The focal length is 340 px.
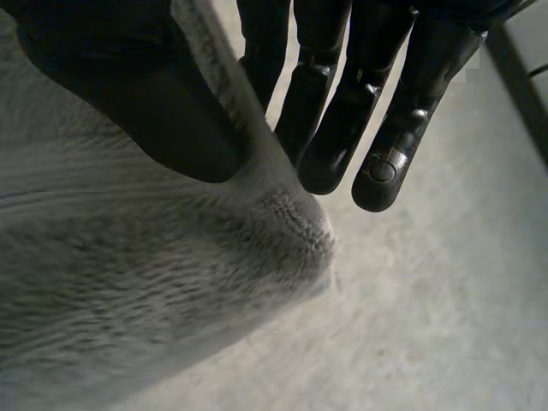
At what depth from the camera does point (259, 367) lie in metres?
0.574

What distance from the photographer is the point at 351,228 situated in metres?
0.706

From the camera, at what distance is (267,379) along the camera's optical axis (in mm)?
575

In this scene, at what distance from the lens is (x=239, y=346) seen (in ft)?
1.860

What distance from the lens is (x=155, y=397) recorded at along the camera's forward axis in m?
0.500

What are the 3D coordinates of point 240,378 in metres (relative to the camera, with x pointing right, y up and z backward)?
(-0.051, -0.292, -0.558)

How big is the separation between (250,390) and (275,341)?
0.088 m

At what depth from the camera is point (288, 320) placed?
24.07 inches

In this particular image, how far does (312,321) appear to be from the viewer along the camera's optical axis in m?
0.627

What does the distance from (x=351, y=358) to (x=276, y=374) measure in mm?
158

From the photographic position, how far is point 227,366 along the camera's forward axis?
1.813ft

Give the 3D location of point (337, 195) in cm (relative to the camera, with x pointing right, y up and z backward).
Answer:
(14.0, 1.5, -71.0)

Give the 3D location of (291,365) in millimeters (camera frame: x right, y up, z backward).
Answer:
(36, -287, -594)

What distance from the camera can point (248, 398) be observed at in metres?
0.557
